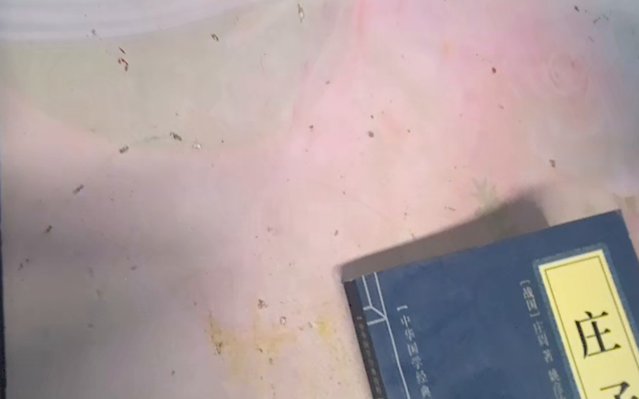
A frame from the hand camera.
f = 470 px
Input: distance camera the surface at (116, 152)
A) 6.4 inches B) 4.4 inches C) 3.0 inches D) 9.5 inches
Output: A
Input: distance camera the surface at (375, 18)
A) 9.6 inches B) 13.8 inches
Output: A
Input: distance camera the surface at (79, 198)
A) 2.8 inches B) 1.9 inches C) 6.0 inches D) 4.1 inches
Output: C
Input: distance camera the surface at (630, 269)
A) 2.8 inches B) 6.2 inches C) 4.2 inches D) 9.1 inches
Output: D
Input: distance camera the surface at (110, 14)
A) 3.9 inches B) 6.9 inches
Output: B
